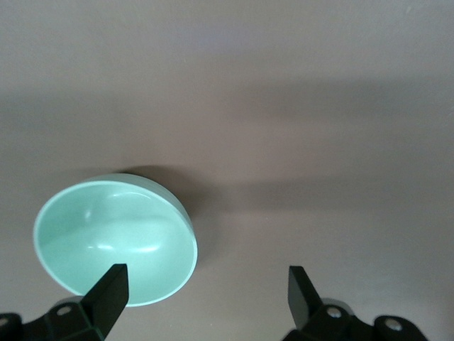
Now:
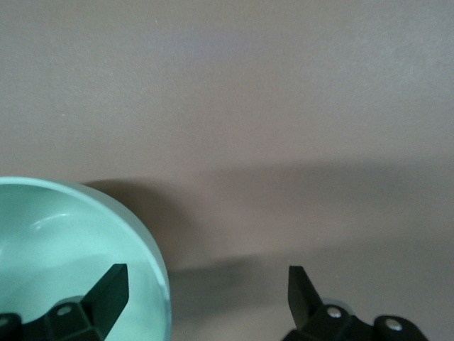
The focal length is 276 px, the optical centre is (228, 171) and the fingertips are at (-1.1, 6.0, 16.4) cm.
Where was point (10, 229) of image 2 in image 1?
[90, 203]
